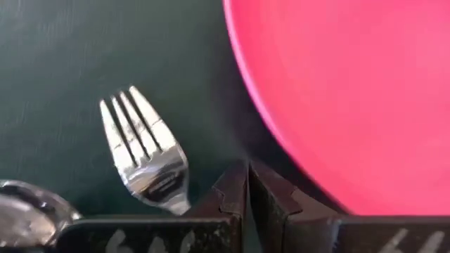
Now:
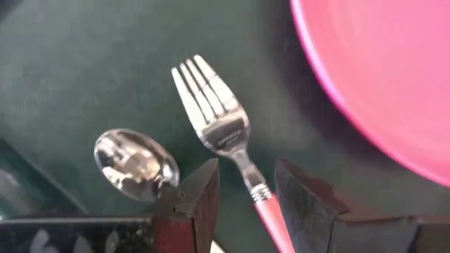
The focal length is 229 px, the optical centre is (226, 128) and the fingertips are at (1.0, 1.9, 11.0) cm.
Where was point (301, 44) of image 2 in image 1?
[244, 86]
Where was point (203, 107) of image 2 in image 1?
[134, 149]
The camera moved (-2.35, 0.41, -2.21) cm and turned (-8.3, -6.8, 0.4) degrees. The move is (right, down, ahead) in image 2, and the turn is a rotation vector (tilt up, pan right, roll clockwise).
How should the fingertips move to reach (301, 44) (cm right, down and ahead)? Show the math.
Match in image 1: (244, 86)
Lens distortion: small
Corrected for the turn = (244, 86) rotated by (8.3, 6.8, -0.4) degrees = (273, 49)
Shift in x = 273 − 301 = -28 px
Pixels from centre = 273 − 226 = 47 px
Depth = (focal length × move right − pixels from centre × move ahead) ÷ shift = (229 × (-2.35) − 47 × (-2.21)) ÷ (-28) = (-538.15 − (-103.87)) ÷ (-28) = -434.28 ÷ (-28) = 15.5 cm
Right of the camera = (x − centre x) × depth ÷ focal length = (301 − 226) × 15.5 ÷ 229 = 5.1 cm
Down from the camera = (y − centre y) × depth ÷ focal length = (44 − 128) × 15.5 ÷ 229 = -5.7 cm
Offset = (right, down, depth) − fingertips = (5.1, -5.7, 15.5) − (1.0, 1.9, 11.0) = (4.1, -7.6, 4.5) cm
Would the fingertips close on that exact spot? no
